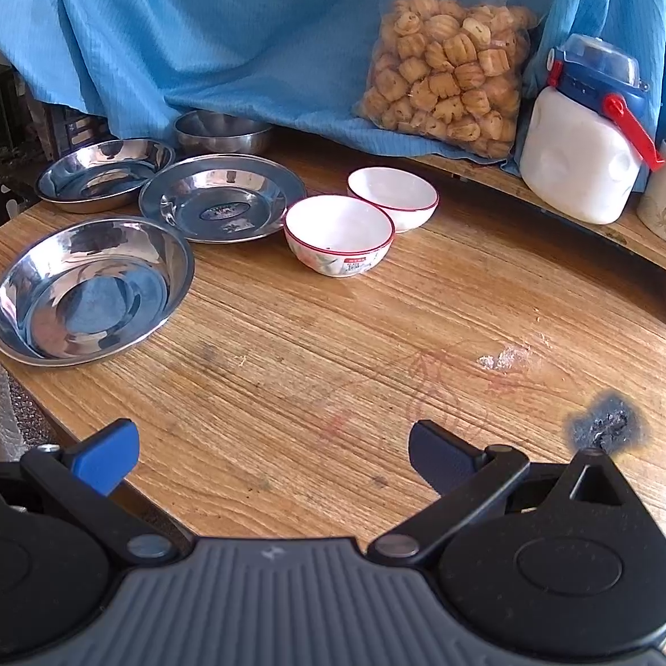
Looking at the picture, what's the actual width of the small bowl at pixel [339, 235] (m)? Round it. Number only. 0.08
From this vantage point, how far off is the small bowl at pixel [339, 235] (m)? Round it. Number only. 0.35
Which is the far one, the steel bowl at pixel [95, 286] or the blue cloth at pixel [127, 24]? blue cloth
